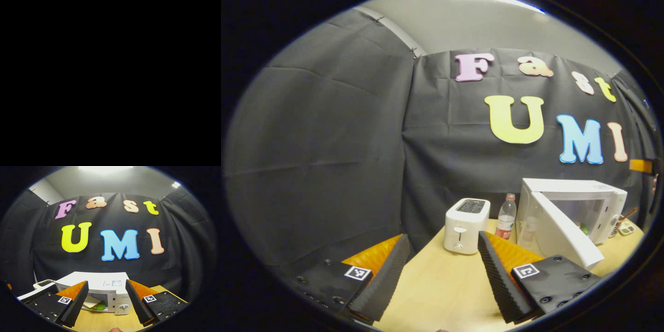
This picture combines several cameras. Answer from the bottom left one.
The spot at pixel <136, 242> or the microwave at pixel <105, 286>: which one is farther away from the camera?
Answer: the spot at pixel <136, 242>
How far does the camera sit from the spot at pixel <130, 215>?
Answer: approx. 0.681m
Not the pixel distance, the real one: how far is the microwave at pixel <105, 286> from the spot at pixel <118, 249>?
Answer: approx. 0.386m
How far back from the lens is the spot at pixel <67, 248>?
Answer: approx. 0.600m
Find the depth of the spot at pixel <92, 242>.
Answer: approx. 0.624m
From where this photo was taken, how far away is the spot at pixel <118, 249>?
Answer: approx. 0.629m
